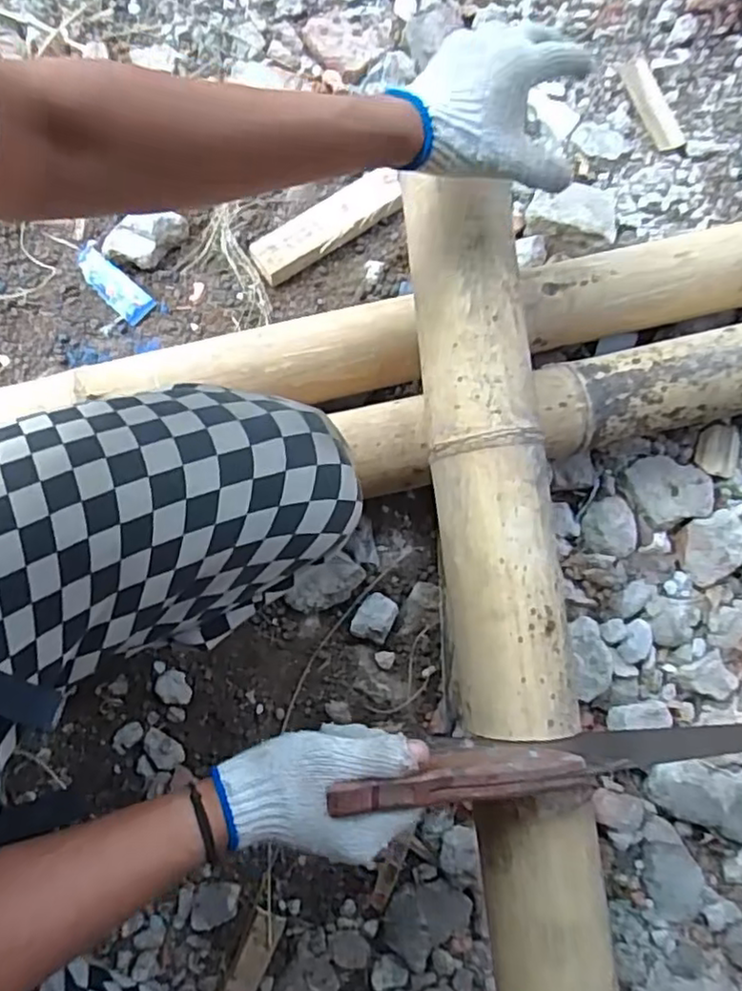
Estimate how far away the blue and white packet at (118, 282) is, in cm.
78.0
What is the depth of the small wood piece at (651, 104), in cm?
82.6
